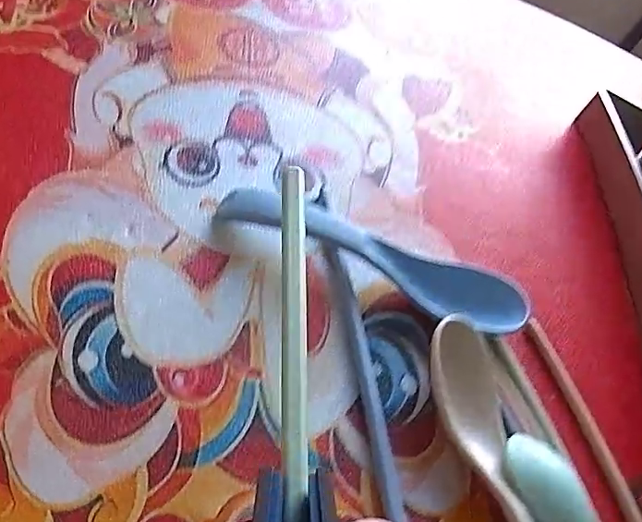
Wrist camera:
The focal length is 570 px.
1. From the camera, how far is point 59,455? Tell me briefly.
The camera is 17.6 cm from point 59,455.
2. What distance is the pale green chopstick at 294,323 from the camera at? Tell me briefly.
Depth: 14.6 cm.
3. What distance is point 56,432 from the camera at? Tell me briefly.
17.9 cm from the camera.
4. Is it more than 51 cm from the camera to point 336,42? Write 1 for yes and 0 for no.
0
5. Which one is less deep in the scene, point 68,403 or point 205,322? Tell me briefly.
Pretty sure it's point 68,403.
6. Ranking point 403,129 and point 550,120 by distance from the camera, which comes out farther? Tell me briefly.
Probably point 550,120.
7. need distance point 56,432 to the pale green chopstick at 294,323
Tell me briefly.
It comes to 10.2 cm.
